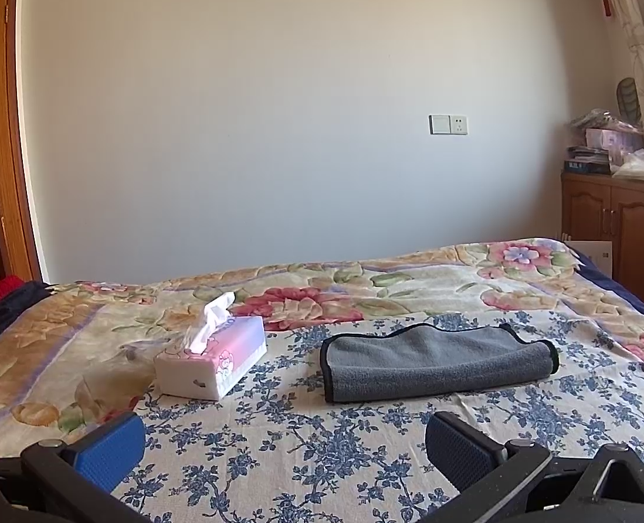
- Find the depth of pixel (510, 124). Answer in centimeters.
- ~181.0 cm.
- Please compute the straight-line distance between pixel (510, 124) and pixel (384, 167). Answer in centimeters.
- ~64.6 cm.
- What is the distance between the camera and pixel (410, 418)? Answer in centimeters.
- ~43.0 cm.
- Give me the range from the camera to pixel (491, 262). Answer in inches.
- ~42.5 in.
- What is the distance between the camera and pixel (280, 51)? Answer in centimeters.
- ~169.9 cm.
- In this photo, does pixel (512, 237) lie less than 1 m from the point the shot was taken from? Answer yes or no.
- No.
